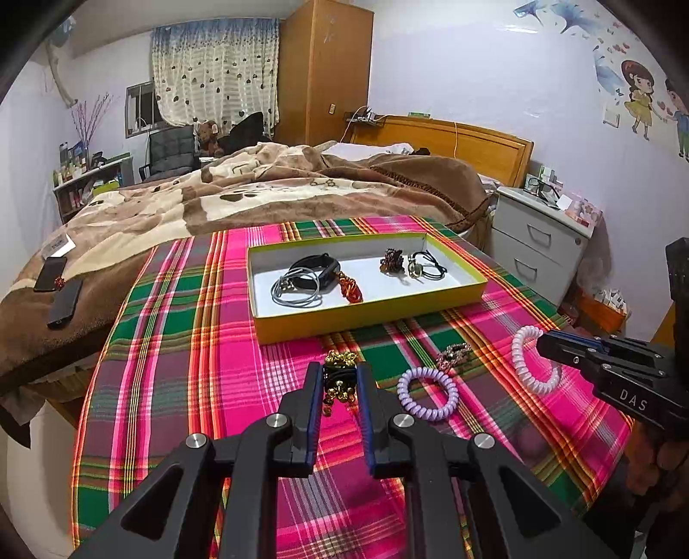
Operator: please estimate depth for the spot at (187, 295)
Use inches.
Robot: 11.6
Operator: Is the spot at (331, 122) or the spot at (488, 194) the nearer one?
Robot: spot at (488, 194)
Operator: Find the distance between the spot at (506, 184) and the camera. Use inches.
Robot: 41.2
Operator: Say the depth of the spot at (503, 164). Use inches.
Robot: 40.5
Operator: please estimate depth for the spot at (267, 88)
Use inches.
Robot: 75.0
Operator: How far does the spot at (265, 109) lie from the point of view of this shot in inches?
Robot: 80.4
